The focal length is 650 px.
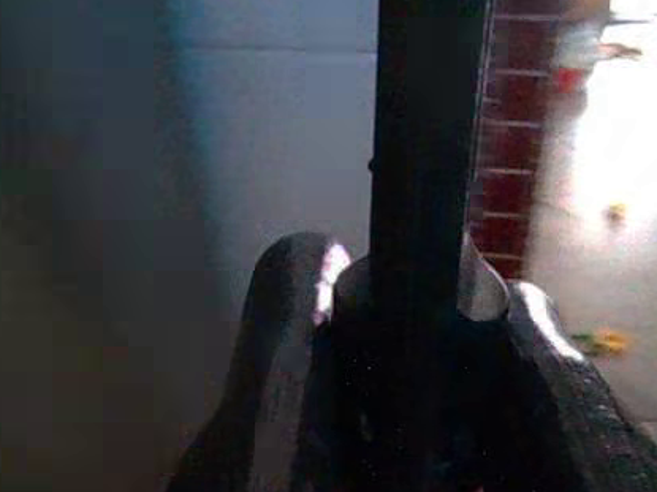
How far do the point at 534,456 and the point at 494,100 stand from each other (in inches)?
23.77

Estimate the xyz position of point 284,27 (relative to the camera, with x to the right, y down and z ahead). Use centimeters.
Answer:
(-4.2, -21.1, 64.7)

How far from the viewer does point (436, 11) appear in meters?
0.065

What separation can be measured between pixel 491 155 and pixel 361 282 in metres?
0.598

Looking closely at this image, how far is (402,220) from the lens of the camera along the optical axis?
0.243ft

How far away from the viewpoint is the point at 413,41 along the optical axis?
0.218 feet

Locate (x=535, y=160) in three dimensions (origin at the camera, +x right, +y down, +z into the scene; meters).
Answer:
(0.207, -0.085, 0.644)

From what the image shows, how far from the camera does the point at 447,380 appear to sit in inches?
2.99

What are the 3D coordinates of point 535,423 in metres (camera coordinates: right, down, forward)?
(0.022, 0.019, 0.067)

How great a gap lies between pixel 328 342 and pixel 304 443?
19 mm

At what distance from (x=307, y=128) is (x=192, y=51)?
139 millimetres

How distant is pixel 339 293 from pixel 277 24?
60.6cm

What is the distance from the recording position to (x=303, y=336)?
0.250 feet

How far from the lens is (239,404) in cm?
6.6

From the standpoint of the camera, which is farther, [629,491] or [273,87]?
[273,87]

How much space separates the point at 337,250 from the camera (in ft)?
0.326

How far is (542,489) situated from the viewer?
6.2cm

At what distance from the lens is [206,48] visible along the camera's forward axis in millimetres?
676

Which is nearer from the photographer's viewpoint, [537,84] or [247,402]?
[247,402]

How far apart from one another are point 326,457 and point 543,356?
1.14 inches

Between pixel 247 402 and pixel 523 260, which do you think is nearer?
pixel 247 402
